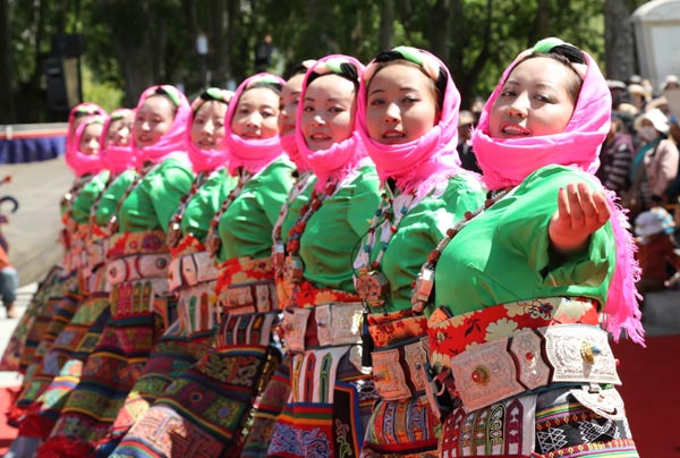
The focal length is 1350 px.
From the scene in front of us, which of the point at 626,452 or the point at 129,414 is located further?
the point at 129,414

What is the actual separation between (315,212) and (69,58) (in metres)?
15.4

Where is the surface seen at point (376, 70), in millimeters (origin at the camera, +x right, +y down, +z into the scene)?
(126, -541, 4629)

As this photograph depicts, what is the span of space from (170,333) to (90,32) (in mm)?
28890

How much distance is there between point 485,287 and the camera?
11.7 feet

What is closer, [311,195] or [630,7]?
[311,195]

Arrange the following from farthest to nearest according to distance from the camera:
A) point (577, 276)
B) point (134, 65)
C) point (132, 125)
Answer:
point (134, 65), point (132, 125), point (577, 276)

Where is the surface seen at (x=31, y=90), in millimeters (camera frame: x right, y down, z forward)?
(-8214, -3692, 36000)

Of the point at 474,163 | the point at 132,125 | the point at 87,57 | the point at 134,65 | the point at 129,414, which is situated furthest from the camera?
the point at 87,57

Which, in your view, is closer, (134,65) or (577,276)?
(577,276)

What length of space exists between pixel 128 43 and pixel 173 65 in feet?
35.1

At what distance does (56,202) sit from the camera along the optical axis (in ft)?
54.3

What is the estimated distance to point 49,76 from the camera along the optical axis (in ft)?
63.7

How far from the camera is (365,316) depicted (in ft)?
14.9

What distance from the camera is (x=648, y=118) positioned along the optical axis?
1103 cm

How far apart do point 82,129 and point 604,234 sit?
22.3 ft

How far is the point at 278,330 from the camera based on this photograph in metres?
5.73

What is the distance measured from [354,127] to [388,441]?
1.55 m

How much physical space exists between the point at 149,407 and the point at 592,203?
3709mm

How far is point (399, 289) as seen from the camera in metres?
4.36

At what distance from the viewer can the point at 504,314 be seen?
354cm

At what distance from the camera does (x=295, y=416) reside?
16.8 ft

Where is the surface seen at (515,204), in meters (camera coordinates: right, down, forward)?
(0.46, -0.06, 3.55)
